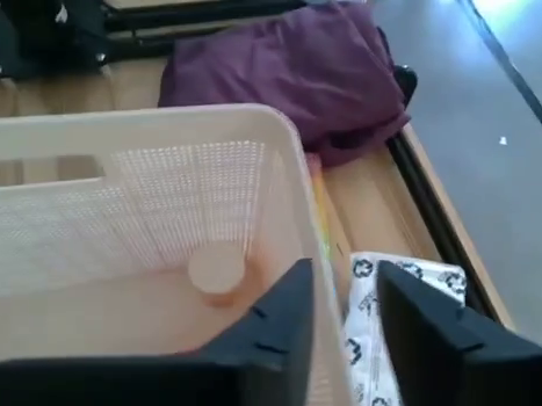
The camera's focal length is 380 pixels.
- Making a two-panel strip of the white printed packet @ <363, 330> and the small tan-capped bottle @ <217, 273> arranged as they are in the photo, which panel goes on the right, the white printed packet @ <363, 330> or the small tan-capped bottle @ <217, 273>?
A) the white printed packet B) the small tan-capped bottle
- A
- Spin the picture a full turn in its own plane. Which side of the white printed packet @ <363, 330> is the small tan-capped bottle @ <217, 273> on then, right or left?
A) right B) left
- B
